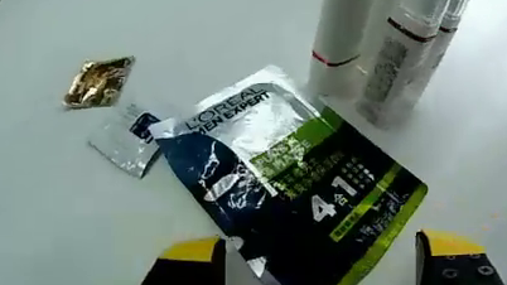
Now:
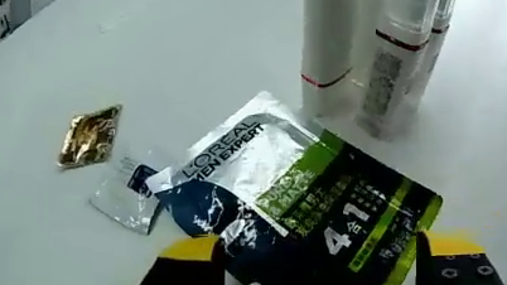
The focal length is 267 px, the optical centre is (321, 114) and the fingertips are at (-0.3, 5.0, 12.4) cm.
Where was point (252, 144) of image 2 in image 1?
[257, 108]
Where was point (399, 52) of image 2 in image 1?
[406, 41]
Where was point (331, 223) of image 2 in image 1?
[319, 192]
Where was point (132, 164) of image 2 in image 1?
[137, 111]
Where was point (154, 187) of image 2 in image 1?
[156, 133]
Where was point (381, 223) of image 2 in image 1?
[366, 201]
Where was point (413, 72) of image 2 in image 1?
[417, 64]
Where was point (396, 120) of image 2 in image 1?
[394, 109]
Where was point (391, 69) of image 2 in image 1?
[397, 57]
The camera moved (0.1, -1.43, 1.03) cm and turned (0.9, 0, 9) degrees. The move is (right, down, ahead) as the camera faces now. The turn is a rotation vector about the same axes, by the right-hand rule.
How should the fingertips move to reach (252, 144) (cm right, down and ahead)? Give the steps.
Match in image 1: (257, 108)
Lens distortion: small
Corrected for the turn = (257, 108) rotated by (-0.9, 0, -9) degrees = (257, 122)
Shift in y = 122 - 144 = -22 px
Pixels from centre = 122 - 114 = 8 px
Depth = (focal length * move down - pixels from centre * move ahead) / shift = (267 * (-1.43) - 8 * 1.03) / (-22) = (-381.81 - 8.24) / (-22) = -390.05 / (-22) = 17.7 cm
Right of the camera: about -4.7 cm
Down from the camera: about 2.1 cm
From the fingertips = (right, down, depth) - fingertips = (-4.7, 2.1, 17.7) - (-0.3, 5.0, 12.4) = (-4.4, -2.9, 5.3) cm
Between the fingers? no
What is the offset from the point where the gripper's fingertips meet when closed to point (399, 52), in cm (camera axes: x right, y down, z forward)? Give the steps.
Match in image 1: (406, 41)
Lens distortion: too large to triangulate
Depth: about 14.1 cm
Right of the camera: about 4.3 cm
Down from the camera: about -3.4 cm
From the fingertips = (right, down, depth) - fingertips = (4.3, -3.4, 14.1) - (-0.3, 5.0, 12.4) = (4.6, -8.4, 1.7) cm
Between the fingers? no
